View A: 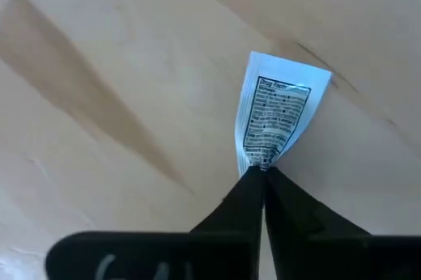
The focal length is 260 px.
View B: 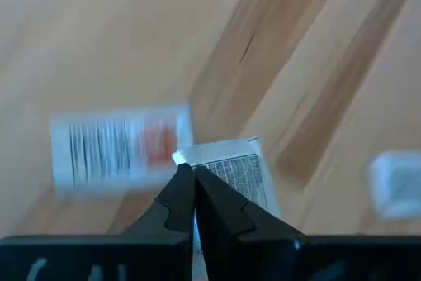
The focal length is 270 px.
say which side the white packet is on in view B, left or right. left
